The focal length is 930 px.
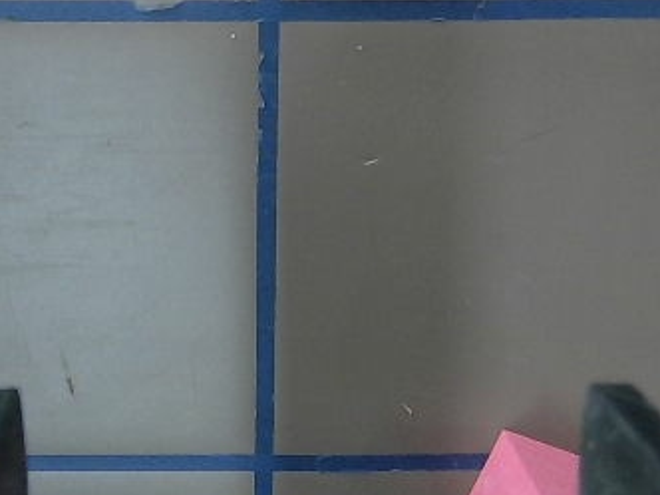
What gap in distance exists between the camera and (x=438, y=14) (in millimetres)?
438

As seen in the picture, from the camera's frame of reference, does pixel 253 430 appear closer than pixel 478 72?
No

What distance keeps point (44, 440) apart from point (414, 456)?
0.20m

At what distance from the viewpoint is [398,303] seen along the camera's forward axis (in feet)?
1.58

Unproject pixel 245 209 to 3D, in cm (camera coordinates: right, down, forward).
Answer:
(-4.2, -1.9, 45.9)

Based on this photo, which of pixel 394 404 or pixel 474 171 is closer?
pixel 474 171

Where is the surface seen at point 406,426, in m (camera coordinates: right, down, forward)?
(0.039, 0.093, 0.503)

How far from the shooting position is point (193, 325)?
47.5 cm

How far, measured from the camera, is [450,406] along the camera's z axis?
502 mm

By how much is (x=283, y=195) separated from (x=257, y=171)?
18 mm

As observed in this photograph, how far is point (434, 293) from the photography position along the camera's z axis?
482 millimetres

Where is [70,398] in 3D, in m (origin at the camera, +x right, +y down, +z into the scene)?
(-0.135, 0.079, 0.482)

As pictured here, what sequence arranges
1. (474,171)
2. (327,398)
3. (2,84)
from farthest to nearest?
(327,398) > (474,171) > (2,84)

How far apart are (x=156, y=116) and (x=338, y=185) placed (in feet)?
0.31

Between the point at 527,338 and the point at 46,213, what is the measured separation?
25.2cm

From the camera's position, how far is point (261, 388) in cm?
48.9

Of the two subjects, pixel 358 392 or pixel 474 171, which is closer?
pixel 474 171

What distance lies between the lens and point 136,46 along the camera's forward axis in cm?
42.9

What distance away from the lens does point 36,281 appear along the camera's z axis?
460mm

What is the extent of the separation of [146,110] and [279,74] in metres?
0.07

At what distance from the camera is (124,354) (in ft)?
1.56

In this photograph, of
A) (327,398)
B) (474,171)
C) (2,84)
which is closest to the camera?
(2,84)

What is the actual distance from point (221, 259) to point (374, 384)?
10.4 cm
